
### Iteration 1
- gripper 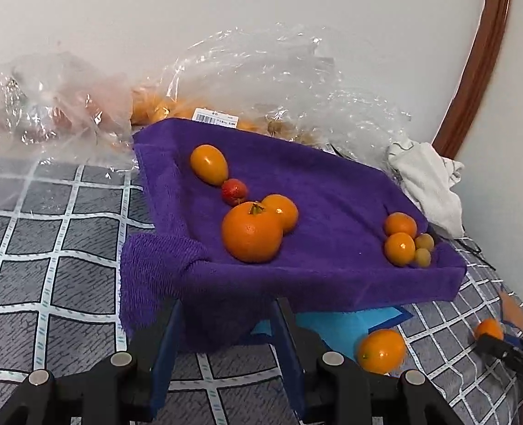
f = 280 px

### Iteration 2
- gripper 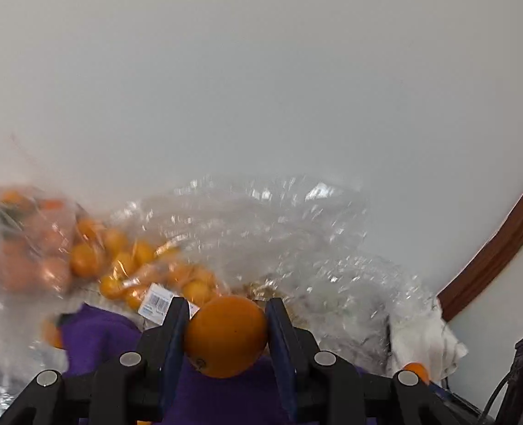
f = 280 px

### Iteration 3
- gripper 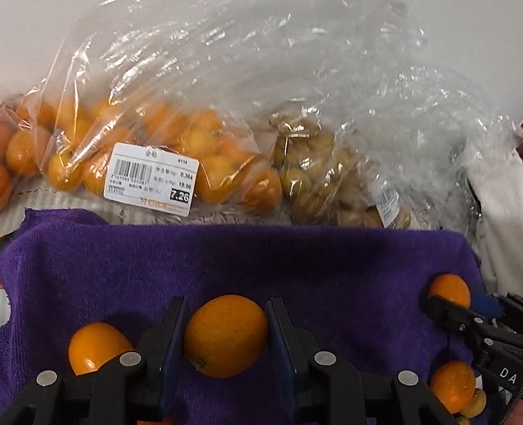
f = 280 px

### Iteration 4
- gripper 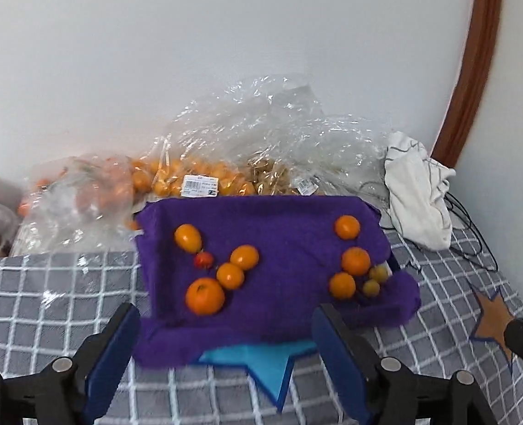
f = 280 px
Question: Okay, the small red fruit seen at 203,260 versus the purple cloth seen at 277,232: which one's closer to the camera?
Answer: The small red fruit

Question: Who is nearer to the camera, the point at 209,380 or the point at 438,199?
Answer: The point at 209,380

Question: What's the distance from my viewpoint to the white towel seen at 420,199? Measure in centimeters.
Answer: About 43.1 cm

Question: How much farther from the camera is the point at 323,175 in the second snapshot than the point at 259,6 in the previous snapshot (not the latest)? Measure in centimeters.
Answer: 18.0 cm

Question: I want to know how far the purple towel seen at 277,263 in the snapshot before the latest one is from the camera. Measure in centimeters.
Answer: About 15.6 cm

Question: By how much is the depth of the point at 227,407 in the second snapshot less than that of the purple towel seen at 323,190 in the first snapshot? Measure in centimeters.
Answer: 10.4 cm

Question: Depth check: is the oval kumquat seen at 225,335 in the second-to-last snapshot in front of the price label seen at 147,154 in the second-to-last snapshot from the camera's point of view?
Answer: Yep

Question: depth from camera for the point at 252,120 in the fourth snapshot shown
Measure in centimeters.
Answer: About 47.2 cm

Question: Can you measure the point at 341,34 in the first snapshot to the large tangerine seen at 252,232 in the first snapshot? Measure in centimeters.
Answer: About 44.1 cm

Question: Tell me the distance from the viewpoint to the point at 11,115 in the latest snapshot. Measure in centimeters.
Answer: About 33.9 cm

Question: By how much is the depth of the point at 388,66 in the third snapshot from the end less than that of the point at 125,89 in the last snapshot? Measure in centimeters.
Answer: 13.3 cm

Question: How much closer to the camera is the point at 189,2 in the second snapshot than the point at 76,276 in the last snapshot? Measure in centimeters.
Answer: 10.1 cm

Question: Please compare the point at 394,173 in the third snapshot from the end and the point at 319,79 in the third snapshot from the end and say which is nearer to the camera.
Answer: The point at 319,79 in the third snapshot from the end

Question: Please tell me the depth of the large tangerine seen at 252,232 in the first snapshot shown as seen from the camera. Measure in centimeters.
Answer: About 17.7 cm

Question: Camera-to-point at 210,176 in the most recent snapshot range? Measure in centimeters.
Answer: About 45.0 cm

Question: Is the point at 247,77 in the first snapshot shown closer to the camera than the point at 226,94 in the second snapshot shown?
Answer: Nope

